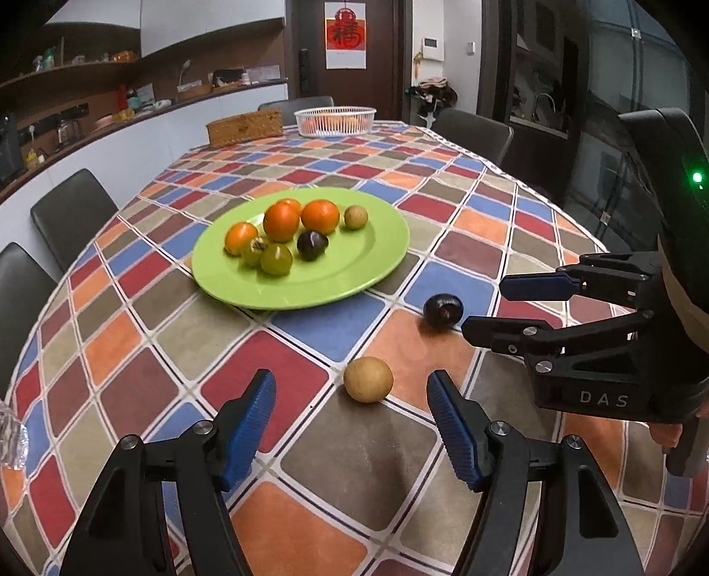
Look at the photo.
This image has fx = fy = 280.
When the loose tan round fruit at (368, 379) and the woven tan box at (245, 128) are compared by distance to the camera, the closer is the loose tan round fruit.
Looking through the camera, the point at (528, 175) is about 186.0 cm away.
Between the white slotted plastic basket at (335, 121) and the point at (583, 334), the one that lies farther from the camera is the white slotted plastic basket at (335, 121).
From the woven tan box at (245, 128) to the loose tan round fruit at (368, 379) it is 91.1 cm.
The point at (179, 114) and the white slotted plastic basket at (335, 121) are 147.1 cm apart.
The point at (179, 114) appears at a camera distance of 133.3 cm.
